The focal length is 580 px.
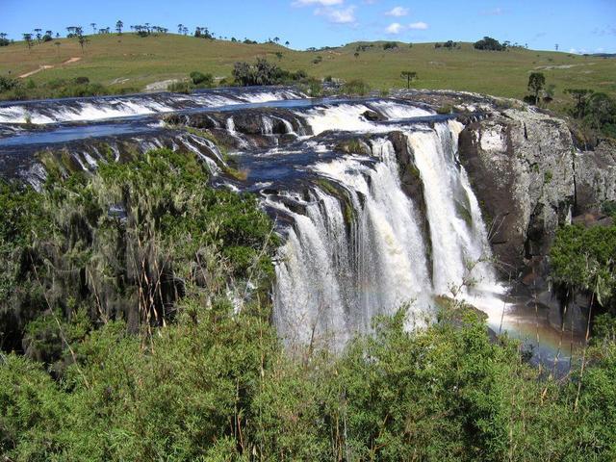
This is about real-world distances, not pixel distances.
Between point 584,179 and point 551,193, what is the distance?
3948 millimetres

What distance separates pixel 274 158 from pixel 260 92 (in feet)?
88.9

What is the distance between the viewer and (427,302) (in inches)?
1005

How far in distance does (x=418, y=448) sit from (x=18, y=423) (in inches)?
206

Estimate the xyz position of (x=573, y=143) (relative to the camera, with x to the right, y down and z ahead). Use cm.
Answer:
(1632, -536, 3541)

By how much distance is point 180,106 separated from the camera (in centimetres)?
4272

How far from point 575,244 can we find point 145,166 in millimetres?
16222

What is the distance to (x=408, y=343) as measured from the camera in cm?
773

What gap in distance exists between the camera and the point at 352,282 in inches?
853

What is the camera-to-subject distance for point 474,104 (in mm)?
50719

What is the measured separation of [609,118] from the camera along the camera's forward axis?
6100cm

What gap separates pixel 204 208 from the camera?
583 inches

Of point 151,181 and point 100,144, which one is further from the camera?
point 100,144

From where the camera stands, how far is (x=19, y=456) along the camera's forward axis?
7066mm

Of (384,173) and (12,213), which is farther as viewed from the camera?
(384,173)

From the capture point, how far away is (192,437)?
22.0ft

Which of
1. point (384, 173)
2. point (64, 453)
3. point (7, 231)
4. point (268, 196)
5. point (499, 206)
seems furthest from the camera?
point (499, 206)

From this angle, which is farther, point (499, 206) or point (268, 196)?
point (499, 206)

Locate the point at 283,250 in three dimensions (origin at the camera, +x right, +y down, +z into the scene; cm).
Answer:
(-75, 61, 1767)

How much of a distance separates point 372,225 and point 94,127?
16902 millimetres

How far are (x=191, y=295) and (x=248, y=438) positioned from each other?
277cm

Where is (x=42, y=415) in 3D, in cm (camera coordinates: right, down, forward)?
(-354, 246, 769)

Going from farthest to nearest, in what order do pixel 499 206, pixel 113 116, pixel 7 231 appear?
pixel 113 116 > pixel 499 206 > pixel 7 231
